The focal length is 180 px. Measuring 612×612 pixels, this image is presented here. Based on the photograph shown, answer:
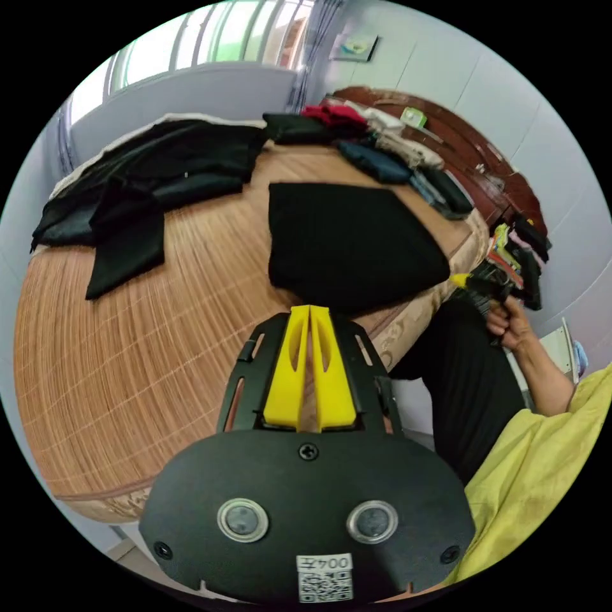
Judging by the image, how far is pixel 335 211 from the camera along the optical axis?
1.403 ft

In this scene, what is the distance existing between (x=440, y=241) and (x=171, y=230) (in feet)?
3.145

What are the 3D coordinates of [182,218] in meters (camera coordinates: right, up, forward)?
(-0.338, 0.251, 0.377)

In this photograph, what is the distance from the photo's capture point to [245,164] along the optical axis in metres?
0.482

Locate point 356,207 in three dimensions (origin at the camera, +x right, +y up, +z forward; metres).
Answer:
(0.138, 0.299, 0.456)

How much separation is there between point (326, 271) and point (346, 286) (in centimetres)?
4.7

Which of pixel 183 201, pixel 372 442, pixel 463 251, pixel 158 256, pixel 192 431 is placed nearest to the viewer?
pixel 372 442

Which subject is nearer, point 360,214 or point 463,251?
point 360,214

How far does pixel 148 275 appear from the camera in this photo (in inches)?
11.53

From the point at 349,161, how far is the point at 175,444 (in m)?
1.311

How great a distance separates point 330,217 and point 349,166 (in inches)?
27.22

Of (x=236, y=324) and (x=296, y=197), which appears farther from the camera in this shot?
(x=296, y=197)

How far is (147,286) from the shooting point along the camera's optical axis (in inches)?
11.13

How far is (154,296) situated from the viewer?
0.915 ft

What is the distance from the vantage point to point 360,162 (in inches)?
28.08

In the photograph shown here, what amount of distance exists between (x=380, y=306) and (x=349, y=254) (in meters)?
0.129

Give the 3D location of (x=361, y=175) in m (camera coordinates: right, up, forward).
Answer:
(0.278, 0.700, 0.746)

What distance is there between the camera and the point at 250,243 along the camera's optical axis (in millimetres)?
379

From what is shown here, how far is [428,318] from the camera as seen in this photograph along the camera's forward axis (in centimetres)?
43.6

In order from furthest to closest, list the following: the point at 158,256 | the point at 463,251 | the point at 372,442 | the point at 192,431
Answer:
the point at 463,251, the point at 158,256, the point at 192,431, the point at 372,442

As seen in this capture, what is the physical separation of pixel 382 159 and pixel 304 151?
47.6cm

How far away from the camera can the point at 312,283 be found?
317 millimetres
